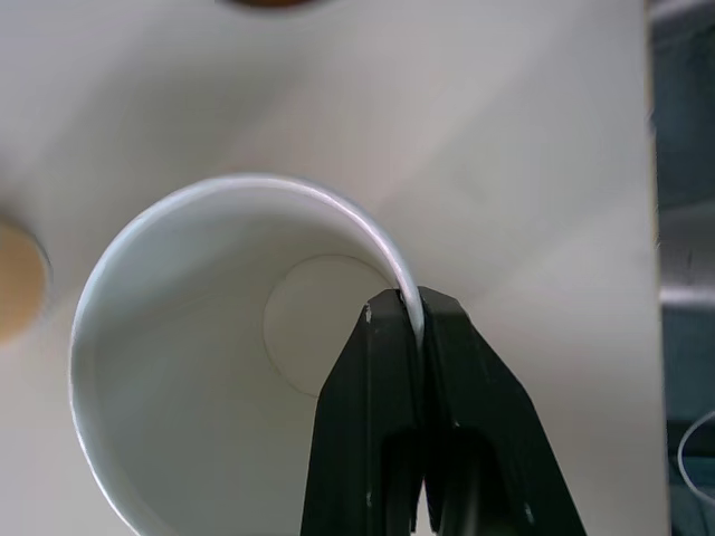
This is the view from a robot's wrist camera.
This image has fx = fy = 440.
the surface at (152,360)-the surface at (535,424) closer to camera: surface at (535,424)
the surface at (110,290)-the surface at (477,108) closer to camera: surface at (110,290)
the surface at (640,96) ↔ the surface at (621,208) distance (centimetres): 4.8
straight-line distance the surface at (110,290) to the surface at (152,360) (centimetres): 2.2
